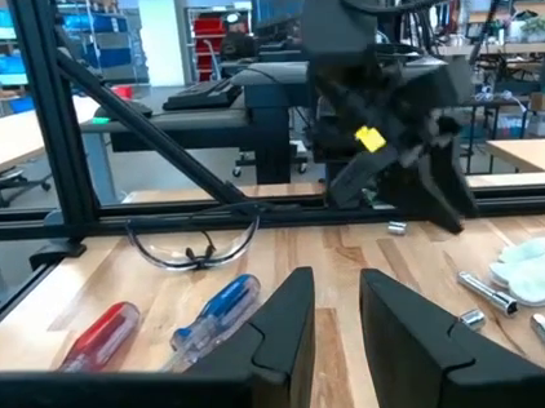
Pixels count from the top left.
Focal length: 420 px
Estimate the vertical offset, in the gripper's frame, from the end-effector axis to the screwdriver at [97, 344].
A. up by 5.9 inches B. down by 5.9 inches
B
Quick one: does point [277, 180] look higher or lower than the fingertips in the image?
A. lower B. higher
B
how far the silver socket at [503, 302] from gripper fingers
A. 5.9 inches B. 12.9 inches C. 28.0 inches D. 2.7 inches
B
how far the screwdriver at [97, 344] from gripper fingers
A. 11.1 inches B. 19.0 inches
A
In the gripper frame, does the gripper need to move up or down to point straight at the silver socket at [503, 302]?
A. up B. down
B
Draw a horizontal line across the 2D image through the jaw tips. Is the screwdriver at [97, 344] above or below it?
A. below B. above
A
